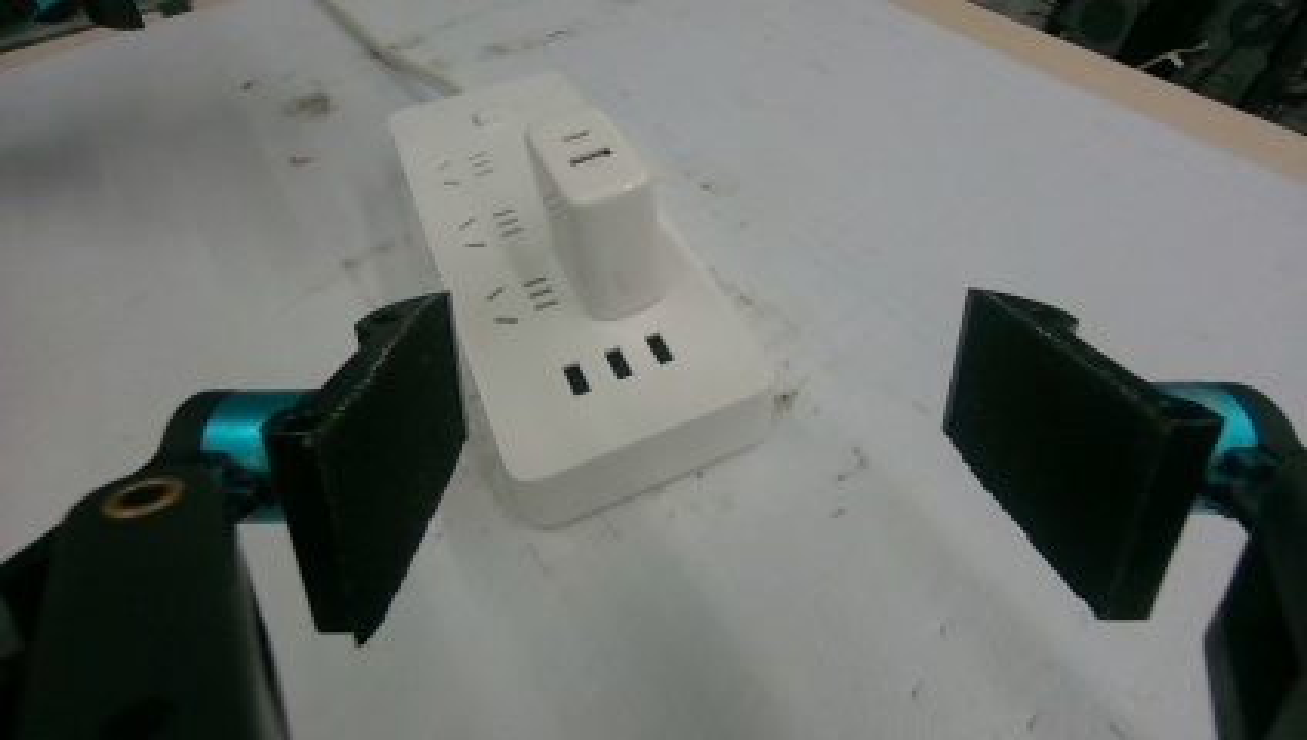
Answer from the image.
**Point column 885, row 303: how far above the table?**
Its height is 0.0 centimeters.

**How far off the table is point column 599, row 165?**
Its height is 7.9 centimeters.

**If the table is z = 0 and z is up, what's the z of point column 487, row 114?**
It's 3.1 centimeters up.

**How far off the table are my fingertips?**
The drop is 10.0 centimeters.

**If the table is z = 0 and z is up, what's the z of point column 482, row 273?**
Its height is 3.0 centimeters.

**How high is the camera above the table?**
It's 19.2 centimeters up.

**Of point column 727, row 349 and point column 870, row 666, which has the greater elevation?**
It's point column 727, row 349.

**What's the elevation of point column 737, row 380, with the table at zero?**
Its height is 3.0 centimeters.

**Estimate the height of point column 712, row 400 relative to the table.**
Its height is 3.0 centimeters.

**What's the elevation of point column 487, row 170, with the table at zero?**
It's 3.0 centimeters up.

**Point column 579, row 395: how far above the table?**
Its height is 3.0 centimeters.

